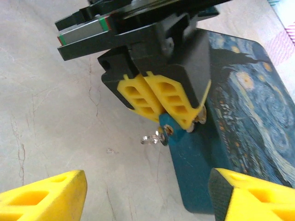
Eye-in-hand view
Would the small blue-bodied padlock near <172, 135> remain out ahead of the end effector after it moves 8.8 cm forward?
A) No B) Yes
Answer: A) No
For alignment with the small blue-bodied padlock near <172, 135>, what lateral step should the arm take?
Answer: 1.8 cm to the right
